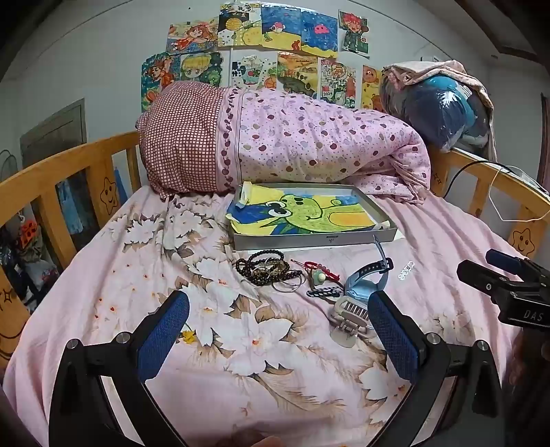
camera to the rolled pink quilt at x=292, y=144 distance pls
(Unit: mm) about 508 millimeters
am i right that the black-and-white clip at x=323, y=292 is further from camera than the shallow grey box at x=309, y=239 no
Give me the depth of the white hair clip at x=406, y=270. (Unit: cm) about 32.8 centimeters
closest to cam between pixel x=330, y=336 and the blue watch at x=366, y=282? pixel x=330, y=336
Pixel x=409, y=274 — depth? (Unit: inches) about 12.5 inches
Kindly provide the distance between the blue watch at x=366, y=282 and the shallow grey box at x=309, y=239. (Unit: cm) about 13.2 centimeters
